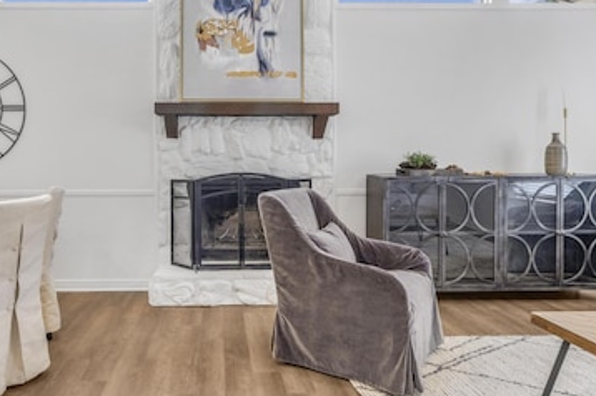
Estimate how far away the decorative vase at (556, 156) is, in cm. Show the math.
Edge pixels: (555, 132), (555, 176)
Physical span ~ 33.5 cm
Span in pixels = 176 - 132 = 44 px
Focal length ~ 540 px
Distance from the camera = focal length * physical span / span in pixels = 540 * 33.5 / 44 = 411.1 cm
